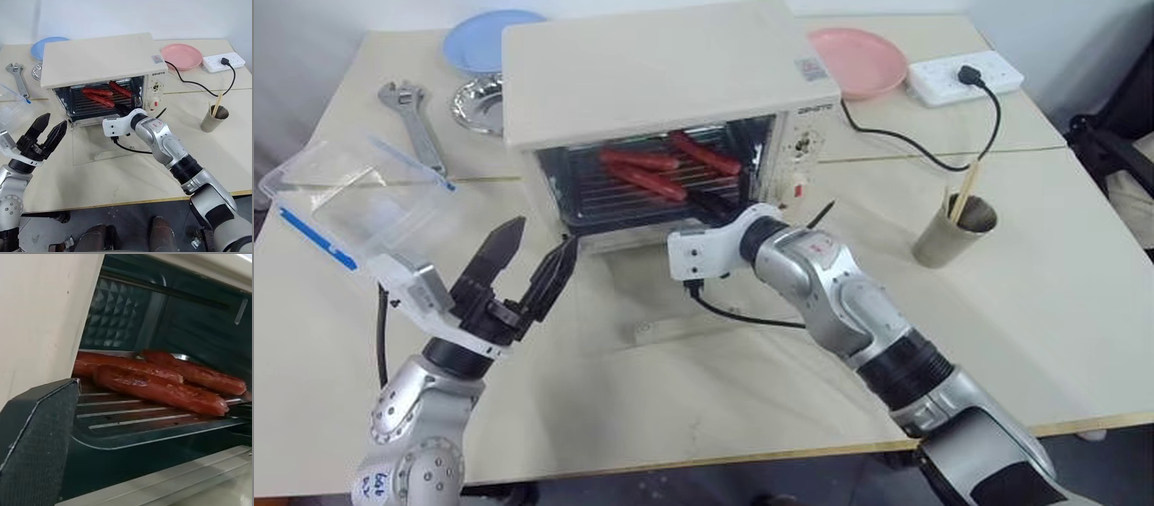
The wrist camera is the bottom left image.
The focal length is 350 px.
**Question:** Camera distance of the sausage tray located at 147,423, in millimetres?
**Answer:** It's 237 mm away.

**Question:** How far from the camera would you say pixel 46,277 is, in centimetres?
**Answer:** Estimated at 14.8 cm.

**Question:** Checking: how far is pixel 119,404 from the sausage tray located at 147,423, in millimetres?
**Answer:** About 43 mm apart.

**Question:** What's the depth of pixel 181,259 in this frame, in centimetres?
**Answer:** Around 17.3 cm.

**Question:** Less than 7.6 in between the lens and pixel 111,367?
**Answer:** no

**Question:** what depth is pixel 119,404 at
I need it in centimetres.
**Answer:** The depth is 27.5 cm.

